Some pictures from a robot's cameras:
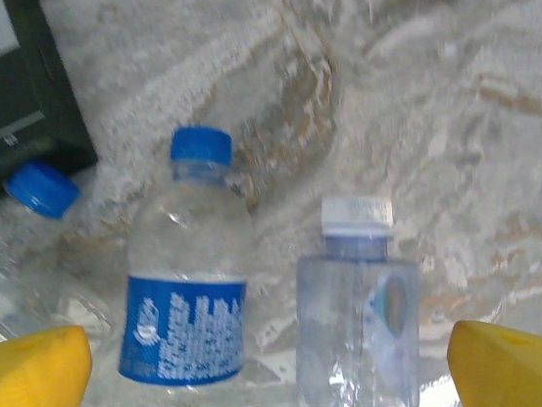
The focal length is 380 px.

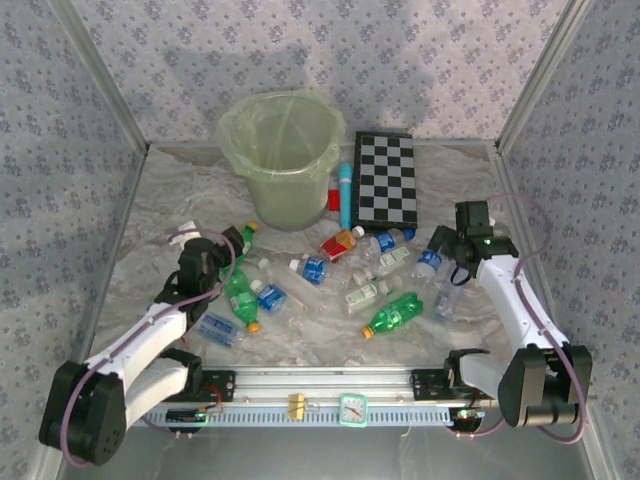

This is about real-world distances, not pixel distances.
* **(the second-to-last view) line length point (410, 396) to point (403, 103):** 15 centimeters
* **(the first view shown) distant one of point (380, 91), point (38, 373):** point (380, 91)
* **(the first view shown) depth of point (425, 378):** 20 centimeters
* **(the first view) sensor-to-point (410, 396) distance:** 19 centimeters
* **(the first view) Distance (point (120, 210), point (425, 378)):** 19 centimeters
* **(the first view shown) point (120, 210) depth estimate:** 22 centimeters
